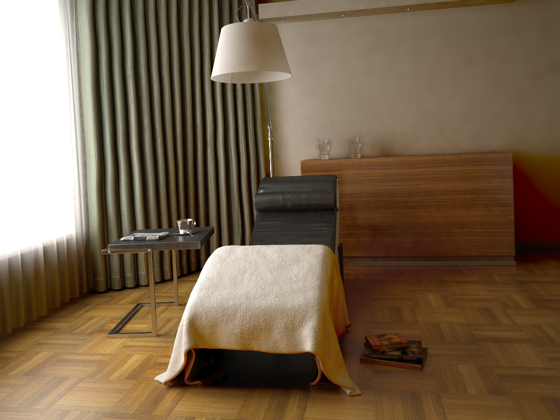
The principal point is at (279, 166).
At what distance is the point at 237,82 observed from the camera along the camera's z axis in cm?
288

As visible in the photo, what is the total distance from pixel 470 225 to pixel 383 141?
105 centimetres

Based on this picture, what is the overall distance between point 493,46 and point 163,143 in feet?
9.59

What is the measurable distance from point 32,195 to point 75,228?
55cm

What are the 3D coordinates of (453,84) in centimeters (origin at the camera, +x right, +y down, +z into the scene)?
(152, -72, 425)

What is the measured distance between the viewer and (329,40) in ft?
14.5

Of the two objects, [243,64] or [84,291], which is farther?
[84,291]

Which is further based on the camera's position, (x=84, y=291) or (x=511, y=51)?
(x=511, y=51)

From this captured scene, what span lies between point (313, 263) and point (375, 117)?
2.42m

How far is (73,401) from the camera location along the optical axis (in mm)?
2008

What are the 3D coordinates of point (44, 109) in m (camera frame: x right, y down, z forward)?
(-1.51, -0.37, 3.10)

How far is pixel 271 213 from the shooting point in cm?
341

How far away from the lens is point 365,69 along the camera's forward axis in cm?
437

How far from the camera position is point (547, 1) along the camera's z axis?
409 cm

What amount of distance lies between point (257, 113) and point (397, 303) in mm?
2071

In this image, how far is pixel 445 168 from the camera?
3.87m

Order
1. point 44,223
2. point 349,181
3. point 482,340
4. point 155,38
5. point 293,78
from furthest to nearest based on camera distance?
point 293,78
point 349,181
point 155,38
point 44,223
point 482,340

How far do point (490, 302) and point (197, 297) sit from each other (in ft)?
6.26

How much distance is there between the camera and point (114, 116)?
11.9ft

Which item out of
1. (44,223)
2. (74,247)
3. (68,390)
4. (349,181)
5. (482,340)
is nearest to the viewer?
(68,390)

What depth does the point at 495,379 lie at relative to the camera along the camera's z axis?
2.03 metres

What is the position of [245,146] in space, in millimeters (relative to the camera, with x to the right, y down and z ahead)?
(-304, -177, 4227)

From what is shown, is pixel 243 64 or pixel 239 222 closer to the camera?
pixel 243 64
